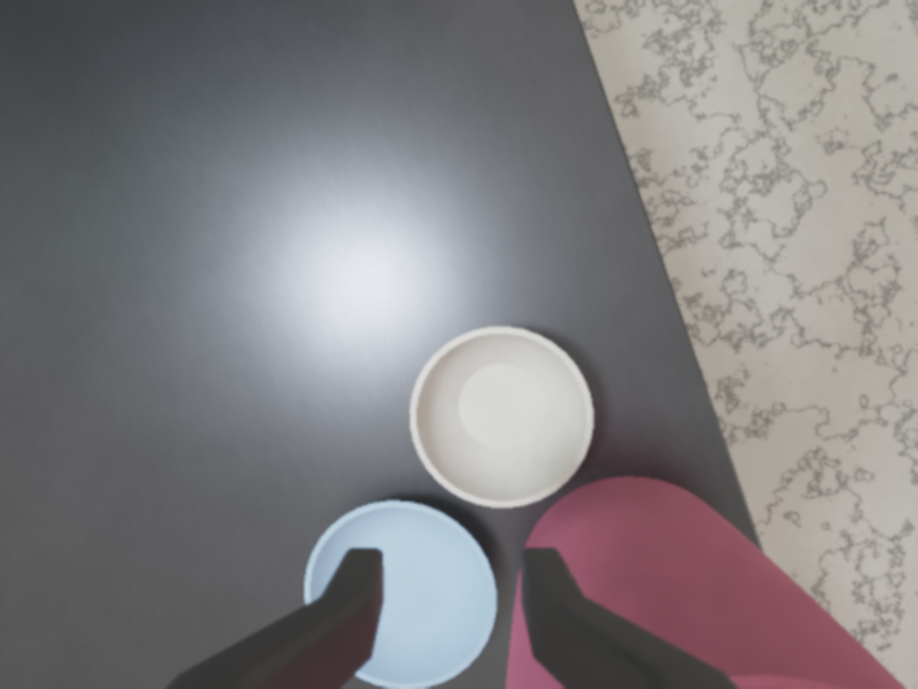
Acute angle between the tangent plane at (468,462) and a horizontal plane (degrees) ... 52
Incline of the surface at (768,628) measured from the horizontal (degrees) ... 90
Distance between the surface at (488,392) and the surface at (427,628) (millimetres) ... 142
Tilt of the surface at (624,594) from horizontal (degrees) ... 89
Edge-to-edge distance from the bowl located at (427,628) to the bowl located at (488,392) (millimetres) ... 19
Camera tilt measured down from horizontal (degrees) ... 82
